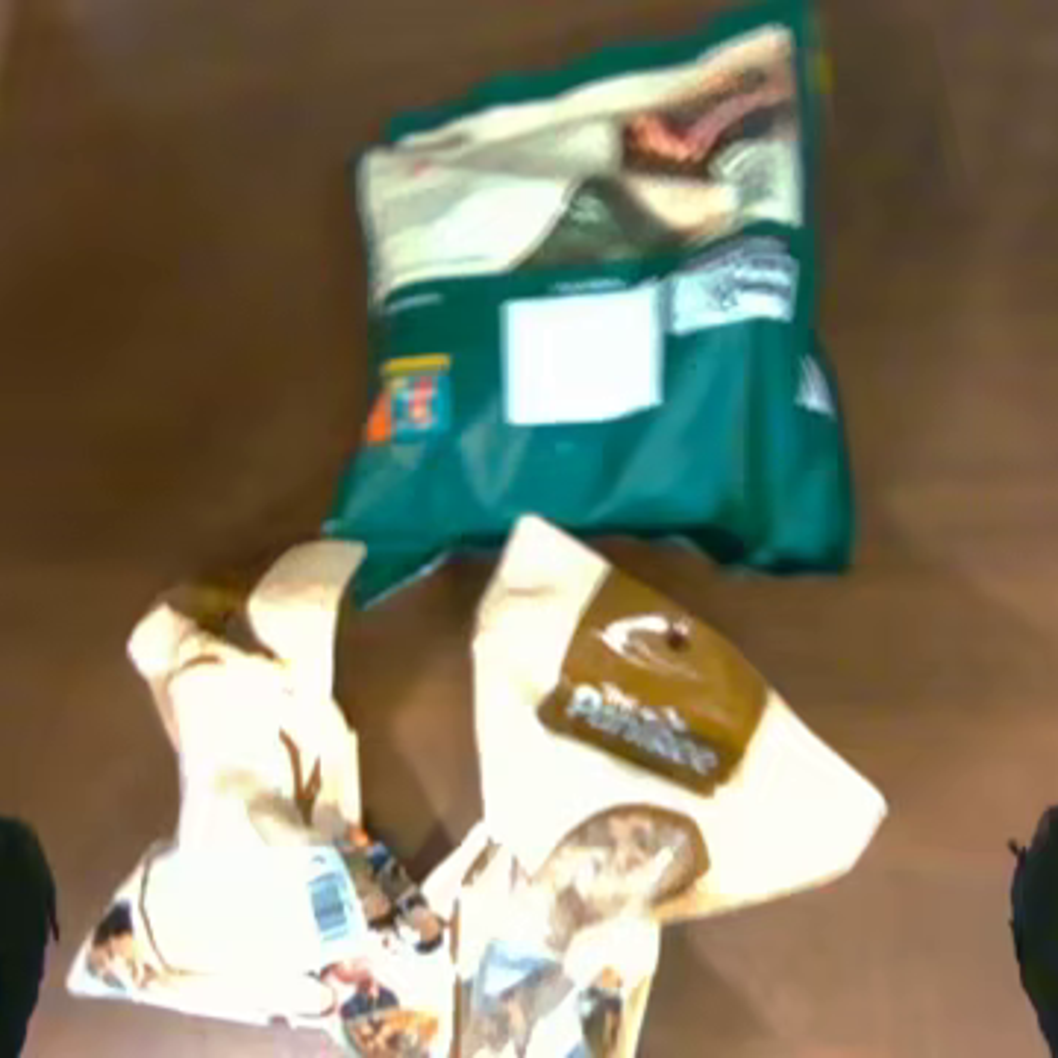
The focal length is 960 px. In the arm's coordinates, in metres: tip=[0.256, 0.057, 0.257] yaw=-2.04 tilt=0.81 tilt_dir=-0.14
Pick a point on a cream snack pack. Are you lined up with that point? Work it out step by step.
Cream snack pack: at (627, 771)
Where the gripper would land if it went straight down: (778, 844)
Offset right in the image ≈ -0.045 m
Offset up in the image ≈ 0.021 m
Image right, in the arm's axes = (cos(yaw), sin(yaw)) = (cos(-2.04), sin(-2.04)) = (-0.452, -0.892)
Image up, in the arm's axes = (-sin(yaw), cos(yaw)) = (0.892, -0.452)
Move = offset right × image right + offset up × image up = -0.045 × (-0.452, -0.892) + 0.021 × (0.892, -0.452) = (0.039, 0.031) m
Target = tip + move = (0.256, 0.057) + (0.039, 0.031) = (0.295, 0.088) m
Length of the move = √(0.039² + 0.031²) = 0.050 m
Lined up (within 0.02 m)? 0.050 ≥ 0.02, so no
